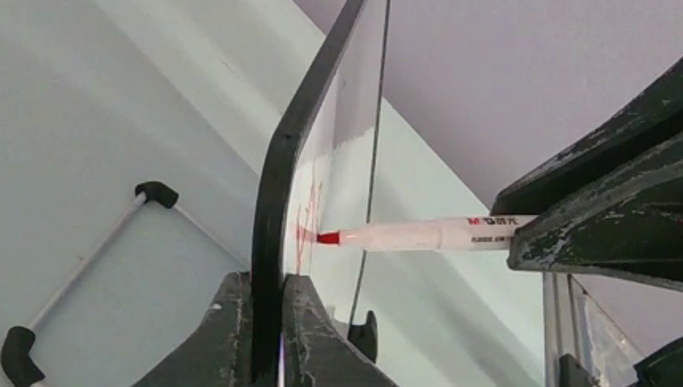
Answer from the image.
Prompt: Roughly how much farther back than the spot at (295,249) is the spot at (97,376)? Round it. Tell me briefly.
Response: Along the optical axis, the spot at (97,376) is offset behind the spot at (295,249) by 14cm.

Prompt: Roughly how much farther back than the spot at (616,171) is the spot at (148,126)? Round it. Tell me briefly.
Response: Along the optical axis, the spot at (148,126) is offset behind the spot at (616,171) by 23cm.

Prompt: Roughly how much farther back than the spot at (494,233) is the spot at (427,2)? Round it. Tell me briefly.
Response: Along the optical axis, the spot at (427,2) is offset behind the spot at (494,233) by 57cm.

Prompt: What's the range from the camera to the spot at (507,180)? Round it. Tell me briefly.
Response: Seen from the camera, the spot at (507,180) lies at a depth of 83cm.

